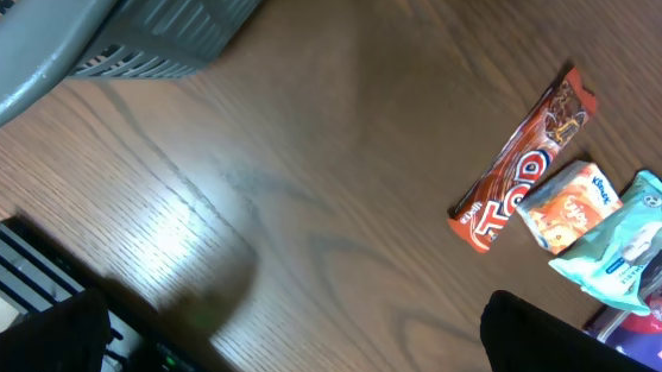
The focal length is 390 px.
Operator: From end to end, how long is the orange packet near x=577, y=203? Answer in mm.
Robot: roughly 77 mm
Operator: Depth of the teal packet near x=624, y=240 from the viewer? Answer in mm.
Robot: roughly 334 mm
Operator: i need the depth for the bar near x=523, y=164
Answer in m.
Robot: roughly 0.342 m
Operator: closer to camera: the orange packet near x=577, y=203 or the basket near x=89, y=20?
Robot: the basket
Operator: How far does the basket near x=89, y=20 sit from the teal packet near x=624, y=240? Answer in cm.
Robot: roughly 42.6 cm
